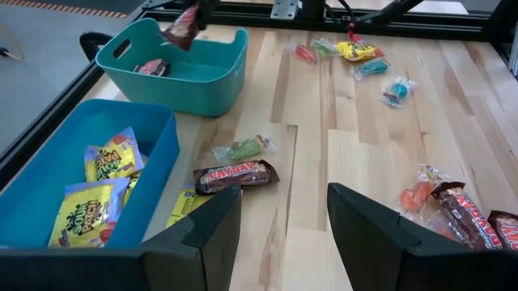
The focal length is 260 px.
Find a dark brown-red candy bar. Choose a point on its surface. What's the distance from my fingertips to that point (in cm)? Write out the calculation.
Where the fingertips would meet: pixel (285, 193), depth ≈ 11.0 cm
Dark brown-red candy bar: pixel (251, 173), depth ≈ 31.1 cm
Ahead = object depth - fingertip depth = 31.1 - 11.0 = 20.1 cm
Right of the fingertips ≈ -2.2 cm
Down from the fingertips ≈ 1.1 cm
Distance = √(ahead² + right² + down²) = √(20.1² + (-2.2)² + 1.1²) = 20.2 cm
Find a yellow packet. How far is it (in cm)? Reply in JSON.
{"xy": [189, 201], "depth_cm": 30.2}
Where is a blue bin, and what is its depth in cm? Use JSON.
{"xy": [31, 199], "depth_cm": 27.2}
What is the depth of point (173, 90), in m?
0.35
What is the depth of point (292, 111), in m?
0.41
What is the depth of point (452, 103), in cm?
41.0
